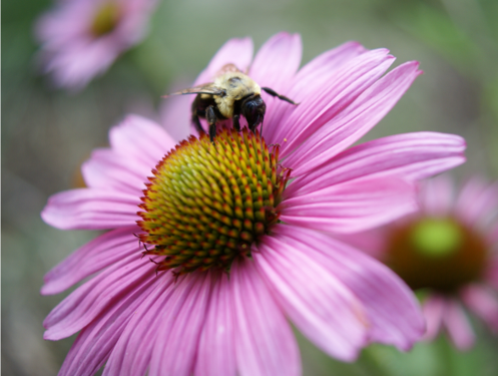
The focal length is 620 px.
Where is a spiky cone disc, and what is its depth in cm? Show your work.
Location: (210, 201)
Opposite edges: (146, 253), (277, 146)
Apparent size = sqrt((277 - 146)^2 + (253 - 146)^2) = 169 px
Real size: about 3.0 cm
Distance from the camera = focal length * real size / apparent size = 620 * 3.0 / 169 = 11.0 cm
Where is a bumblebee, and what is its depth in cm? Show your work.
Location: (228, 100)
Opposite edges: (165, 96), (297, 103)
Apparent size = sqrt((297 - 165)^2 + (103 - 96)^2) = 132 px
Real size: about 2.5 cm
Distance from the camera = focal length * real size / apparent size = 620 * 2.5 / 132 = 11.7 cm
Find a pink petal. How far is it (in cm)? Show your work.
Location: (386, 160)
Opposite edges: (286, 189), (464, 144)
Apparent size = sqrt((464 - 286)^2 + (189 - 144)^2) = 184 px
Real size: about 2.8 cm
Distance from the camera = focal length * real size / apparent size = 620 * 2.8 / 184 = 9.4 cm
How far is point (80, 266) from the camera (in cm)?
12.1
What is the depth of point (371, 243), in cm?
16.6
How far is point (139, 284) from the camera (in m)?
0.113
